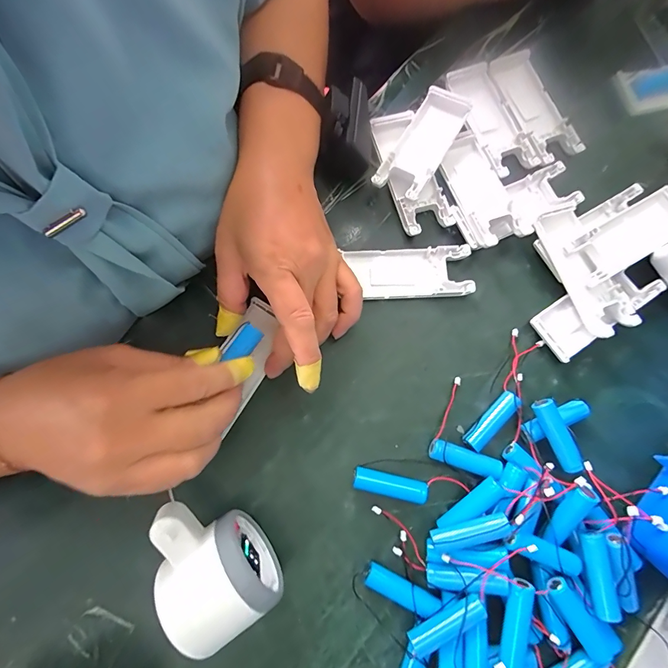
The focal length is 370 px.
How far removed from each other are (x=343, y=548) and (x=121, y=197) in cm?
26.2

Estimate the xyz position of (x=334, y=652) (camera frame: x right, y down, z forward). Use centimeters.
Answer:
(0.1, 21.1, 24.5)

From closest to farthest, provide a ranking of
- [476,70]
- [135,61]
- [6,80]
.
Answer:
[6,80], [135,61], [476,70]

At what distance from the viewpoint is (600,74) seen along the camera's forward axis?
0.352m

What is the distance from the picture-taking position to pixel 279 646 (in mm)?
243

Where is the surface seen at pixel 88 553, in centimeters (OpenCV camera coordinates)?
(-16.7, 14.9, 25.1)

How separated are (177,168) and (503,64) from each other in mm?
303

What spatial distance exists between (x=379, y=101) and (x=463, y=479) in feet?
1.052

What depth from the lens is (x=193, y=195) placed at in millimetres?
230

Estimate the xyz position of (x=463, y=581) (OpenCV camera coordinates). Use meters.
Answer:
(0.081, 0.156, 0.233)

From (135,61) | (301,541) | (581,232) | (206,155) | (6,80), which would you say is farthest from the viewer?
(581,232)

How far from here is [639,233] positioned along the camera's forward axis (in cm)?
28.7

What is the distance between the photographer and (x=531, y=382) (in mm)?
282

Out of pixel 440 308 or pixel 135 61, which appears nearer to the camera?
pixel 135 61

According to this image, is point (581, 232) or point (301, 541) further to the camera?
point (581, 232)

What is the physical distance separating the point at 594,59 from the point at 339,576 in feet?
1.659

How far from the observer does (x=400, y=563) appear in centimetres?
25.4

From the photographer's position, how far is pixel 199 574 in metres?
0.205

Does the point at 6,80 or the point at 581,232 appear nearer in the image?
the point at 6,80

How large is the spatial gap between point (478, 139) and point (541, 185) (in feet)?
0.215

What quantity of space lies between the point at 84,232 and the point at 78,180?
29mm

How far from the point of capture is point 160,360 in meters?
0.224

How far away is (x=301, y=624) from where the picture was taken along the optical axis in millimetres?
247
